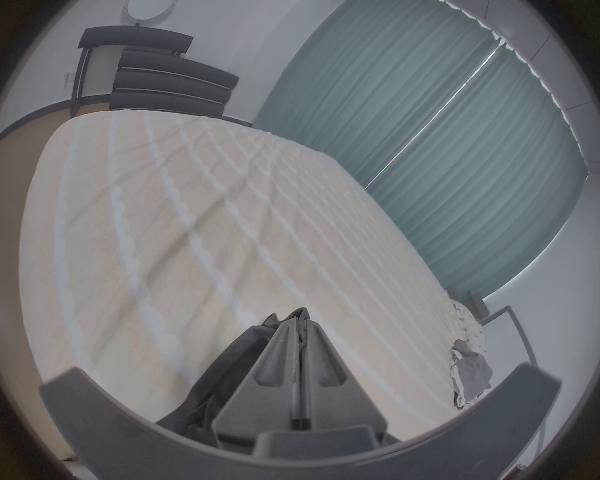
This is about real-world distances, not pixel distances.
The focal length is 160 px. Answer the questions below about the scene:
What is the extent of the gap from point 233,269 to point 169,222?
0.312ft

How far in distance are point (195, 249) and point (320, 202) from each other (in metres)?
0.358

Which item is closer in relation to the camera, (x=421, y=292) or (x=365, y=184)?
(x=421, y=292)

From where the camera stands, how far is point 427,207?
1175 millimetres

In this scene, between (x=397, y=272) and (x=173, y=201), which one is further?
(x=397, y=272)

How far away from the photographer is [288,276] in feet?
0.732

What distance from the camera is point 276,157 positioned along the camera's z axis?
470mm

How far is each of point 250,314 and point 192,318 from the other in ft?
0.194

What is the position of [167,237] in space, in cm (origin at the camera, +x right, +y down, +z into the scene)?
(-14.2, -0.2, 14.6)

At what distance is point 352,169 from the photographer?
1429mm

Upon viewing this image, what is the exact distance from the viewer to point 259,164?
0.375m

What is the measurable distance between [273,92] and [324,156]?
1.412 m

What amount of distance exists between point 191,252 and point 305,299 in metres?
0.155

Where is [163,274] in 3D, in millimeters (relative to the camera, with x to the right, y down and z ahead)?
(-131, 33, 126)

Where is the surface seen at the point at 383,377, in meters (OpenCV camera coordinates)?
(0.137, 0.225, 0.196)

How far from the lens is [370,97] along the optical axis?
1092 mm

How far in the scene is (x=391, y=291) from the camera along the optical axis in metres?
0.386

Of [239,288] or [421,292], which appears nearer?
[239,288]

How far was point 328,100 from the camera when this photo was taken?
128.2 cm

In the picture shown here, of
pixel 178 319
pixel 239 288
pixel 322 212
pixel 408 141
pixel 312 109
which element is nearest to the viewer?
pixel 178 319

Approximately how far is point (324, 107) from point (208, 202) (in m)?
1.741

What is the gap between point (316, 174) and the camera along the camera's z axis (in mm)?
601

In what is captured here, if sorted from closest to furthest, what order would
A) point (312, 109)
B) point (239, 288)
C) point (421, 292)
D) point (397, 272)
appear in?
1. point (239, 288)
2. point (397, 272)
3. point (421, 292)
4. point (312, 109)
